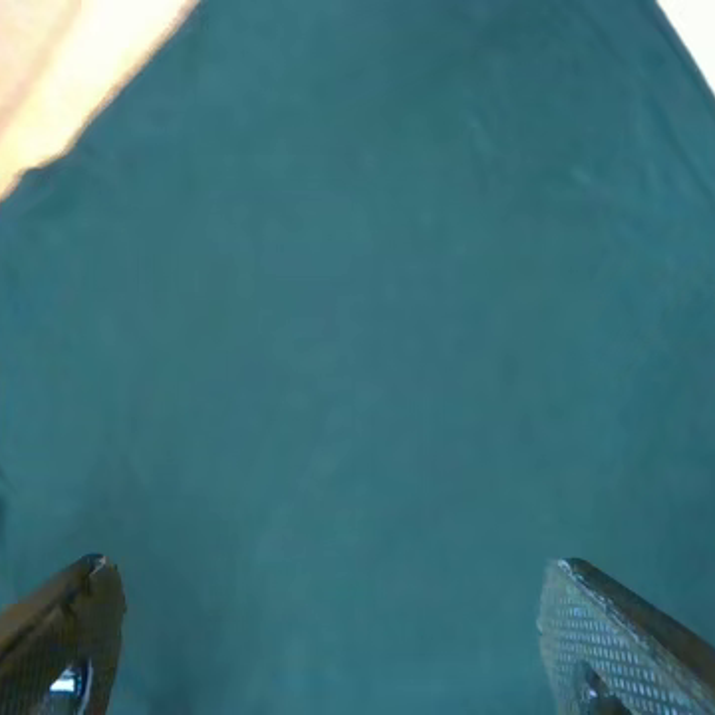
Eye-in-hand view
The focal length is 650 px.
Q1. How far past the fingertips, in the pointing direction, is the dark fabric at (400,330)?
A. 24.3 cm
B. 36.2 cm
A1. A

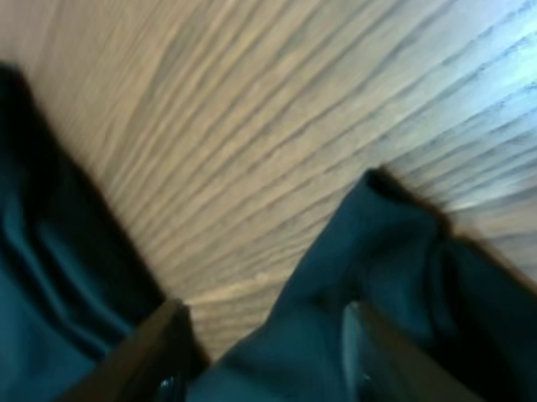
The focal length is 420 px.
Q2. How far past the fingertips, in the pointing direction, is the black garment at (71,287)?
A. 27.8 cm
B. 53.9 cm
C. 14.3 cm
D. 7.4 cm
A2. C

